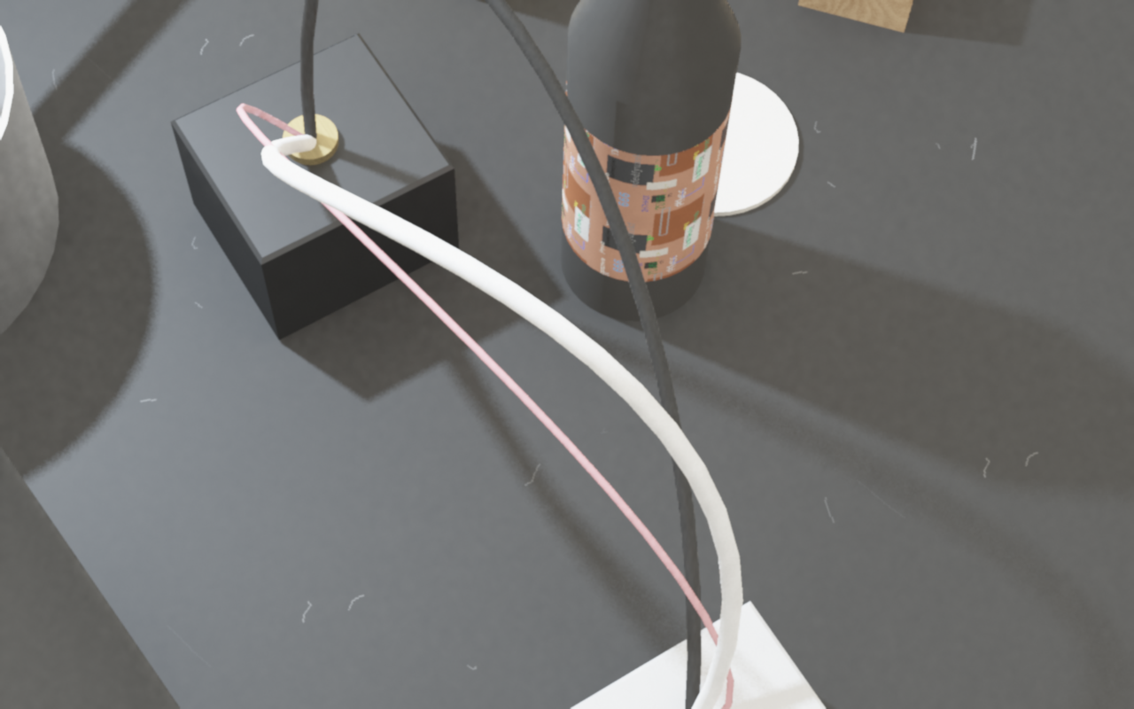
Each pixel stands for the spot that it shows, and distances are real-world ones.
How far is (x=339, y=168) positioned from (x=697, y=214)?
175mm

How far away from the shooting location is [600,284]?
3.139 feet

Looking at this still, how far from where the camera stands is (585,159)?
2.455 ft

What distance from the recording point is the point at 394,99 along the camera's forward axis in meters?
0.95

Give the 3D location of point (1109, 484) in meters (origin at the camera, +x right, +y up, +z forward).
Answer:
(0.268, -0.064, 0.942)

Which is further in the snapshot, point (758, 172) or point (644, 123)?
point (758, 172)

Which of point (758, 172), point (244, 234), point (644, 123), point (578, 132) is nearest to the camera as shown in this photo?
point (578, 132)

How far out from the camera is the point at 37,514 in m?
0.35

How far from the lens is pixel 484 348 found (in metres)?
0.97

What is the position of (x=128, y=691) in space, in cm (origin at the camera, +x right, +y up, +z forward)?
(-7.7, -5.9, 33.6)

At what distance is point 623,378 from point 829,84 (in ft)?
1.45

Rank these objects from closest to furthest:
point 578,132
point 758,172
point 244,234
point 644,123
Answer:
point 578,132 < point 644,123 < point 244,234 < point 758,172

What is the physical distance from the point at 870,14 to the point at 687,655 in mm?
425

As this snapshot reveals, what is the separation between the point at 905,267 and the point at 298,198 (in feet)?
1.04

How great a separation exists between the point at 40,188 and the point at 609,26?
0.33 metres

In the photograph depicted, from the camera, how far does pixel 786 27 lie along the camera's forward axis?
1072 millimetres

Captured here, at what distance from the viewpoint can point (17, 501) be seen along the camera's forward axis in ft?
1.11

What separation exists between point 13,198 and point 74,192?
3.60 inches

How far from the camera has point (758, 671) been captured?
2.734 feet

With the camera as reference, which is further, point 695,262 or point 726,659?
point 695,262

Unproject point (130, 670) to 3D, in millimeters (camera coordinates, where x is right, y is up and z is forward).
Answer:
(-78, -56, 340)

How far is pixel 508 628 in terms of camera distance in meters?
0.90

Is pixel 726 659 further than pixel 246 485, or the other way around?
pixel 246 485
